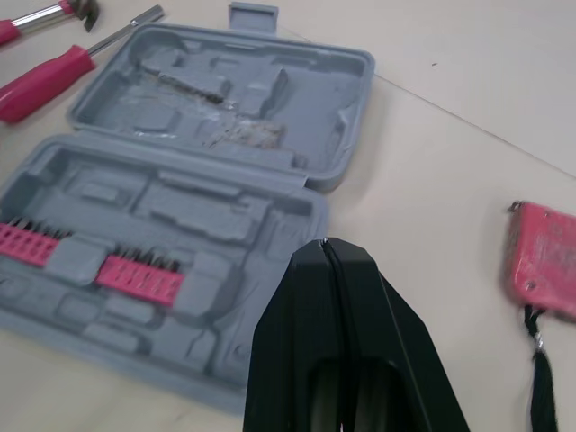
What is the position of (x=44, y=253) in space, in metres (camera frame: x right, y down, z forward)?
(-0.142, 0.021, 0.203)

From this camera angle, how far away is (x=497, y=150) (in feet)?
0.83

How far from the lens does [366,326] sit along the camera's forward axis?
0.06 metres

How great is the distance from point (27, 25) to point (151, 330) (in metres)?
0.36

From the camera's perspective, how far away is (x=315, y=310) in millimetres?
65

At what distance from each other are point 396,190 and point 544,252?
0.09m

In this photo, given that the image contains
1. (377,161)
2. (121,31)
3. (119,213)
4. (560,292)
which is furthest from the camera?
(121,31)

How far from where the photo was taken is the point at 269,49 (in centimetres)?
28.8

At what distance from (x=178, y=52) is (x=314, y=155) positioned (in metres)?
0.16

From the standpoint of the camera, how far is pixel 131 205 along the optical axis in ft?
0.74

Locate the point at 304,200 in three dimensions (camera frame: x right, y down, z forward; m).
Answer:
(0.009, -0.010, 0.210)

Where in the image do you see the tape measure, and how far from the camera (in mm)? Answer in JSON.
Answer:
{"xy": [543, 270], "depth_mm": 191}

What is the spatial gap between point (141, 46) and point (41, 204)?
0.16 metres

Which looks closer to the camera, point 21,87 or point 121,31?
point 21,87

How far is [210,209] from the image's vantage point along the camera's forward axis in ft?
0.70

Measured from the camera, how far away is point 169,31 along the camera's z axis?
0.30 m

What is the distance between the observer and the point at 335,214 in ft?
0.76

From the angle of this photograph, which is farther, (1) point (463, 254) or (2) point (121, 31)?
(2) point (121, 31)
